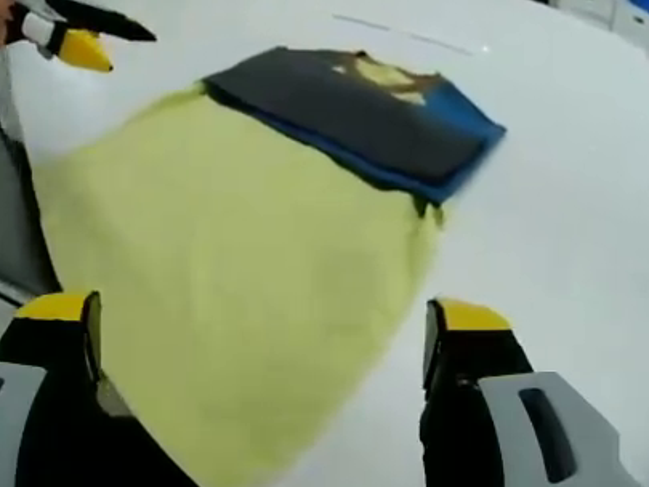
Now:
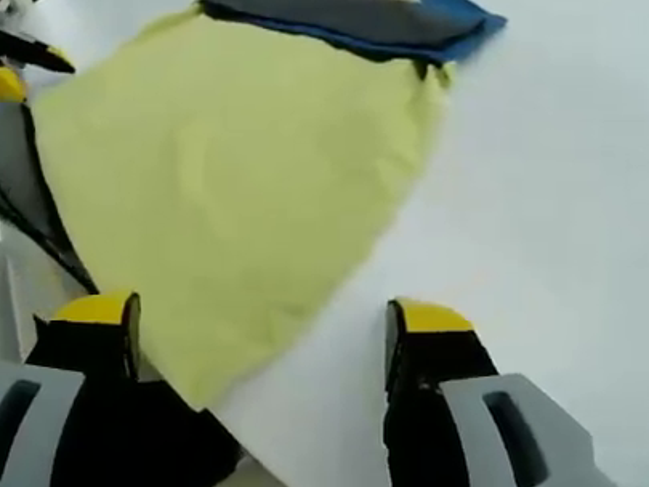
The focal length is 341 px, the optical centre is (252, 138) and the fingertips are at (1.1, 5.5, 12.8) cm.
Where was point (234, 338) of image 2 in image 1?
[235, 463]
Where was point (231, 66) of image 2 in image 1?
[239, 178]
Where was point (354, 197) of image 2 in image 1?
[345, 349]
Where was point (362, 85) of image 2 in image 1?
[362, 220]
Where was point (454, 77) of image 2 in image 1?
[450, 213]
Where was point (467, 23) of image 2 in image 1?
[468, 142]
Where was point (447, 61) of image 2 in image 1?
[446, 199]
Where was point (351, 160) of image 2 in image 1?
[345, 309]
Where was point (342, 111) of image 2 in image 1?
[341, 249]
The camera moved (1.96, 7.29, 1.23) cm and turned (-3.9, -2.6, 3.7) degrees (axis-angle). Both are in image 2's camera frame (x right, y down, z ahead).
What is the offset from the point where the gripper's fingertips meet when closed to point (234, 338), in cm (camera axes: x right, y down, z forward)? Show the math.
Match in image 1: (235, 463)
Lens distortion: too large to triangulate
Depth ≈ 11.5 cm
Right of the camera ≈ -0.7 cm
Down from the camera ≈ 7.7 cm
From the fingertips = (right, down, depth) - fingertips = (-0.7, 7.7, 11.5) - (1.1, 5.5, 12.8) = (-1.8, 2.2, -1.3) cm
Between the fingers? no
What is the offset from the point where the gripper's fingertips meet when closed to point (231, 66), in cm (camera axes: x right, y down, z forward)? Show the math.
Match in image 1: (239, 178)
Lens distortion: small
Without the rotation = (239, 178) rotated by (3.9, 2.6, -3.7) degrees = (256, 155)
Parallax in y = 155 - 66 = 89 px
Pixels from centre = 155 - 138 = 17 px
Depth = (focal length * move down - pixels from centre * move ahead) / parallax = (341 * 7.29 - 17 * 1.23) / 89 = (2485.89 - 20.91) / 89 = 2464.98 / 89 = 27.7 cm
Right of the camera = (x - centre x) * depth / focal length = (231 - 252) * 27.7 / 341 = -1.7 cm
Down from the camera = (y - centre y) * depth / focal length = (66 - 138) * 27.7 / 341 = -5.8 cm
From the fingertips = (right, down, depth) - fingertips = (-1.7, -5.8, 27.7) - (1.1, 5.5, 12.8) = (-2.8, -11.3, 14.9) cm
Between the fingers? no
